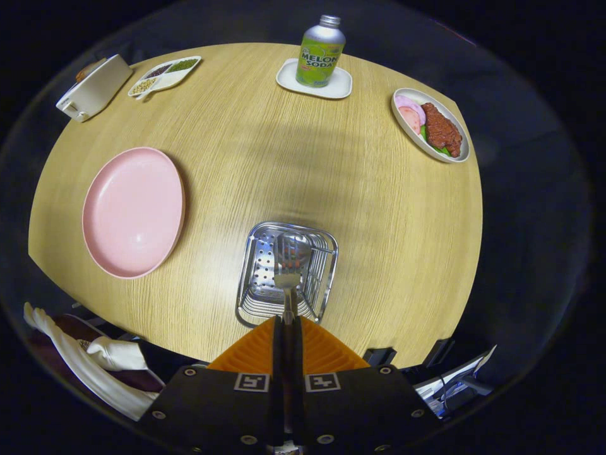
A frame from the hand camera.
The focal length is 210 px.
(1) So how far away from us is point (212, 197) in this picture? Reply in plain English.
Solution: Around 25.7 cm.
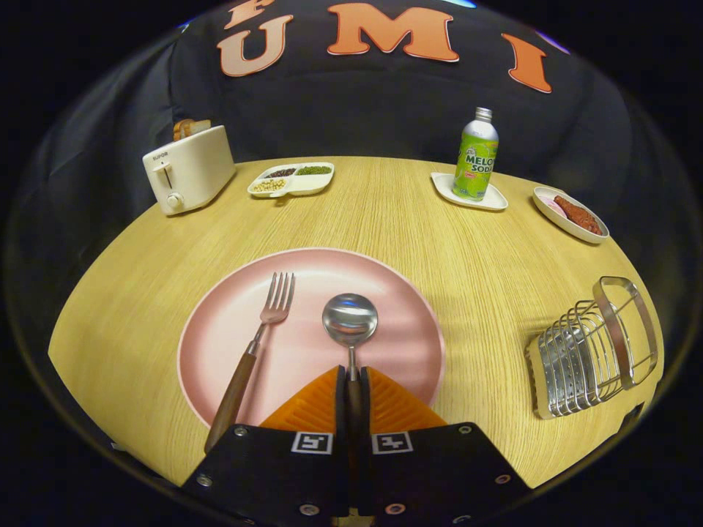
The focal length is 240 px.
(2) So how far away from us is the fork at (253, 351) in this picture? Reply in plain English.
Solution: Around 15.3 cm.
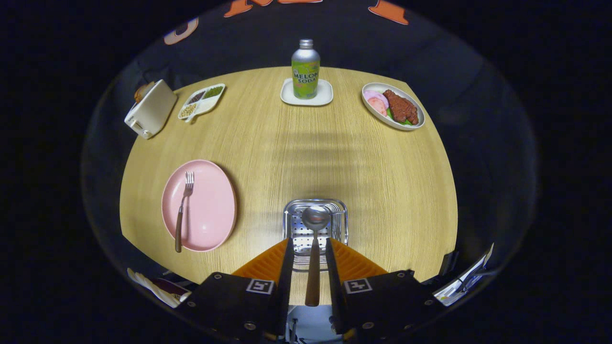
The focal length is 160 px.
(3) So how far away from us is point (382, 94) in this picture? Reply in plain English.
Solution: Around 36.4 cm.
